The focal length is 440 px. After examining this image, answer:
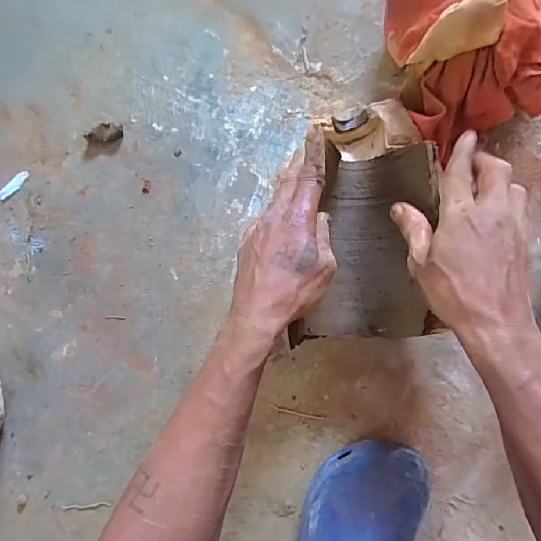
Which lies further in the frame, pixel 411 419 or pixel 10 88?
pixel 10 88

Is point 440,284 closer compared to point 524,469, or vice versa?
point 524,469

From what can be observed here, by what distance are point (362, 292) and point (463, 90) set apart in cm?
21.9

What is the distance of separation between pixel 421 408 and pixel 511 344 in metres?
0.209

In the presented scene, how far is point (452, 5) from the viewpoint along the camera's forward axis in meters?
0.404

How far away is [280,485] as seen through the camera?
0.500 metres

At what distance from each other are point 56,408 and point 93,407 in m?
0.048

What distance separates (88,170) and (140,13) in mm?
207

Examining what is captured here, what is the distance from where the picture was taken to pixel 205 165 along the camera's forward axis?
538mm

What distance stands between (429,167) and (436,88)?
105mm

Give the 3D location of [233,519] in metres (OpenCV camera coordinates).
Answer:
(-0.043, 0.295, 0.512)

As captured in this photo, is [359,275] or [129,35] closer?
[359,275]

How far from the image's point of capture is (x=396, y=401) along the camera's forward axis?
1.612 feet

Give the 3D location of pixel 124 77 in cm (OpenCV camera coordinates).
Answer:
(-18.2, -24.0, 55.7)

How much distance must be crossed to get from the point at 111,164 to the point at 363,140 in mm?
303

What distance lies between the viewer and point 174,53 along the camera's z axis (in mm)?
553

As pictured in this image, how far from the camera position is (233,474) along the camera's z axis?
0.339 meters

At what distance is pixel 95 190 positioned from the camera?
0.550 meters

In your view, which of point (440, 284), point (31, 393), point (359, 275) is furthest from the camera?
point (31, 393)

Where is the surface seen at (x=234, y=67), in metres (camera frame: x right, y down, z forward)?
(-0.044, -0.245, 0.545)

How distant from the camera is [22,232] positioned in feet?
1.809

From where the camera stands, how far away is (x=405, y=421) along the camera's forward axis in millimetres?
488

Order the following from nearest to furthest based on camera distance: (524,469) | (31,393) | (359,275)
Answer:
(524,469) → (359,275) → (31,393)
